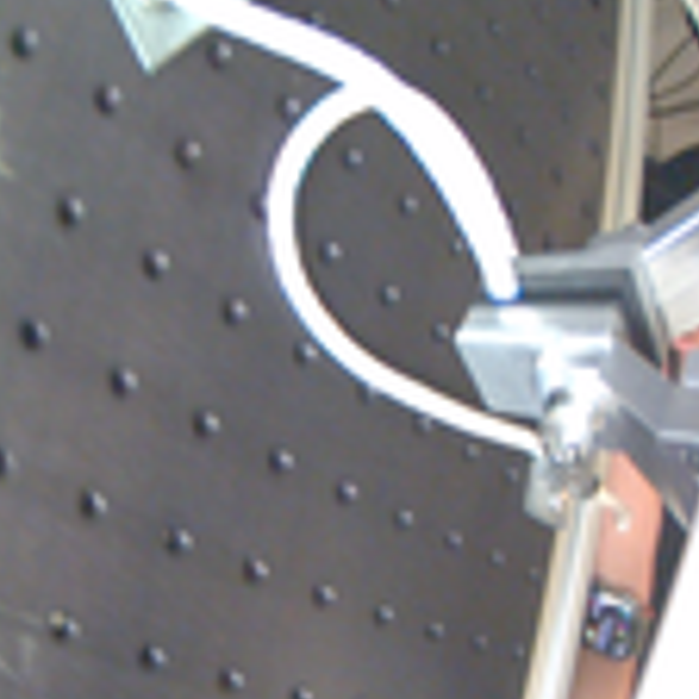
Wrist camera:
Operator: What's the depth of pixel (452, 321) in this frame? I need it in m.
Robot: 0.229
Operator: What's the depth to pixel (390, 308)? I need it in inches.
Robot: 8.4
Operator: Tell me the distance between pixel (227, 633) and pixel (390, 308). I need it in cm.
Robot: 9.1
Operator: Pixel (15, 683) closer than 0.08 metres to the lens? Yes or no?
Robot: no
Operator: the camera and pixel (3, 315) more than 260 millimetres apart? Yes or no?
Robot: no
